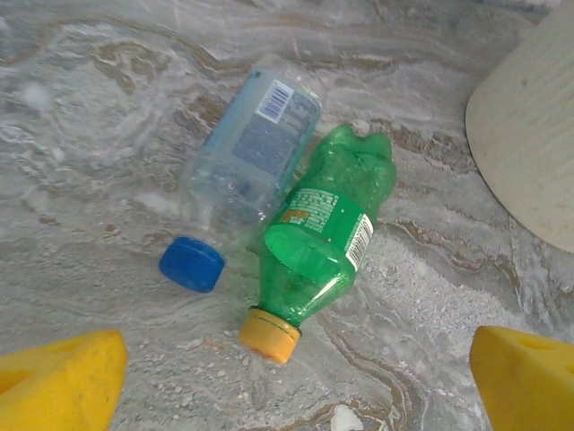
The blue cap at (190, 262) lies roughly 4.0 in from the fingertips.
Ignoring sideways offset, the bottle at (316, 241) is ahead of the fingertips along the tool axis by 3.8 in.
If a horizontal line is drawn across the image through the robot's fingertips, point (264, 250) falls above it.
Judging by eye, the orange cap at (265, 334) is 7.0 in from the camera.
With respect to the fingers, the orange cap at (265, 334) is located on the left.
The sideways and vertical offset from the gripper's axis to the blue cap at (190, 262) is 2.1 in to the left and 1.1 in down.
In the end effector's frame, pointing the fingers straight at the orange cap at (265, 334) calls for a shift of 0.6 in to the left and 2.3 in down.
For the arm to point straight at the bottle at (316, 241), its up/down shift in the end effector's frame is 0.9 in down.
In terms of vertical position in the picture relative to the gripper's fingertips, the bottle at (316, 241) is further up.
